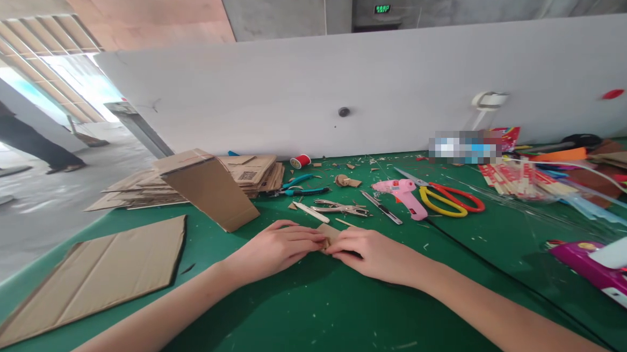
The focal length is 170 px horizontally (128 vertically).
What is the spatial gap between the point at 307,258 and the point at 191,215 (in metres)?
0.311

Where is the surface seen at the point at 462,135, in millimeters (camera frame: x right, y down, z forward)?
(491, -174, 532)

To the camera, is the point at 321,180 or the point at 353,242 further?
the point at 321,180

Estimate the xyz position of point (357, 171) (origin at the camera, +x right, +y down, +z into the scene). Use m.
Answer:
(0.137, -0.016, 0.515)

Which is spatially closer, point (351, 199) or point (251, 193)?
point (351, 199)

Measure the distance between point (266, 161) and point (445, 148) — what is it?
58.4 centimetres

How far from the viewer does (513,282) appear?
0.208 meters

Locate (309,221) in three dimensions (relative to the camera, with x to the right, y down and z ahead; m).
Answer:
(-0.007, 0.125, 0.346)

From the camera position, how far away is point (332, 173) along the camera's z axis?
520 mm

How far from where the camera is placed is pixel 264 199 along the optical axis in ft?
1.420

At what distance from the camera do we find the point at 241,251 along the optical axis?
24.6 centimetres

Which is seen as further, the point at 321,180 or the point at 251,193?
the point at 321,180

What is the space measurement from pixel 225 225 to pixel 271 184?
0.531 feet

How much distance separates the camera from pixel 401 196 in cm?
32.4

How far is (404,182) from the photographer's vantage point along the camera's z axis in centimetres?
30.8

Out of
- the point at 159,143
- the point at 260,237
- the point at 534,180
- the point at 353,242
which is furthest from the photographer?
the point at 159,143

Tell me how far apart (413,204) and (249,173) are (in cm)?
38.2

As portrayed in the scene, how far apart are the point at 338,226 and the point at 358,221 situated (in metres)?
0.043

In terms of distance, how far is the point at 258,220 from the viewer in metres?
0.373

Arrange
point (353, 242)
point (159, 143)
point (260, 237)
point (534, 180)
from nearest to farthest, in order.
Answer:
point (353, 242)
point (260, 237)
point (534, 180)
point (159, 143)

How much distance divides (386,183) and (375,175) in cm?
13.7

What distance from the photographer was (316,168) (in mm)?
559

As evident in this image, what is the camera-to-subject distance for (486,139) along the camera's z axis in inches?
20.46
